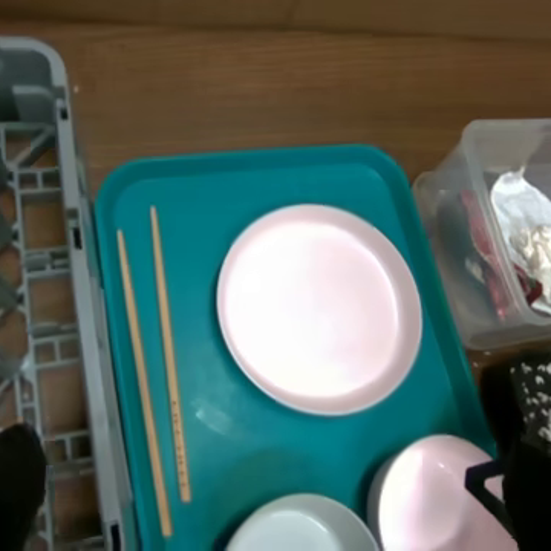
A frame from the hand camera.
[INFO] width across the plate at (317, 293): 184 millimetres
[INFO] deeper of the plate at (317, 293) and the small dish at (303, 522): the plate
